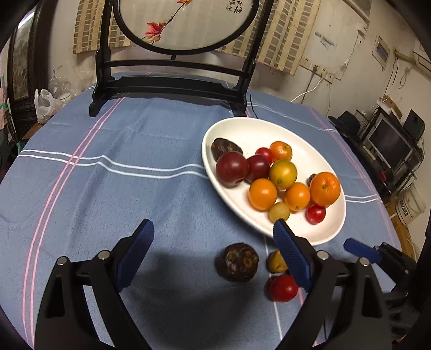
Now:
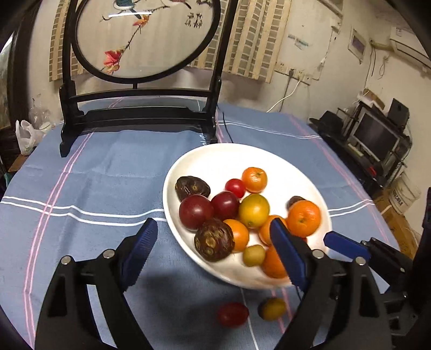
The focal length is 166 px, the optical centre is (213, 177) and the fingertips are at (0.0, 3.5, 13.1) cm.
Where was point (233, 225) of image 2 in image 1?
[264, 184]
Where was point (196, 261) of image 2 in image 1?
[231, 207]
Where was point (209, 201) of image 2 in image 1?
[245, 159]
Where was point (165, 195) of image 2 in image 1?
[203, 150]
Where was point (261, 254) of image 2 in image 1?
[286, 213]
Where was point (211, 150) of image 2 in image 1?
[244, 122]
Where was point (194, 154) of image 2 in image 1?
[228, 122]
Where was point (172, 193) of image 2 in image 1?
[209, 150]
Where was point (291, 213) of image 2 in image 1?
[315, 180]
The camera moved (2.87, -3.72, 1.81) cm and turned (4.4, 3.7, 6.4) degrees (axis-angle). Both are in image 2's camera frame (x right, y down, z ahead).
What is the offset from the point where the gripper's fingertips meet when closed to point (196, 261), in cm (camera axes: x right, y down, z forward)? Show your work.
Match in image 1: (231, 207)
Lens distortion: too large to triangulate
Depth ~ 13.8 cm
Right of the camera ~ -1.6 cm
Down from the camera ~ 7.7 cm
From the fingertips = (right, down, depth) - fingertips = (-1.6, 7.7, 13.8) - (0.0, 3.5, 13.1) = (-1.6, 4.2, 0.7) cm
Between the fingers? no
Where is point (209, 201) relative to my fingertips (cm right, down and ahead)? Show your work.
Match in image 1: (245, 159)
Lens distortion: small
Corrected for the turn = (245, 159) rotated by (-4.4, -3.7, -6.4) degrees = (232, 169)
Disparity in y = 169 - 201 = -32 px
Pixels from centre = 169 - 177 = -8 px
Depth = (focal length * move down - pixels from centre * move ahead) / disparity = (166 * (-3.72) - (-8) * 1.81) / (-32) = (-617.52 - (-14.48)) / (-32) = -603.04 / (-32) = 18.8 cm
Right of the camera = (x - centre x) * depth / focal length = (209 - 213) * 18.8 / 166 = -0.5 cm
Down from the camera = (y - centre y) * depth / focal length = (201 - 177) * 18.8 / 166 = 2.7 cm
From the fingertips = (right, down, depth) - fingertips = (-0.5, 2.7, 18.8) - (0.0, 3.5, 13.1) = (-0.5, -0.8, 5.7) cm
Between the fingers? no
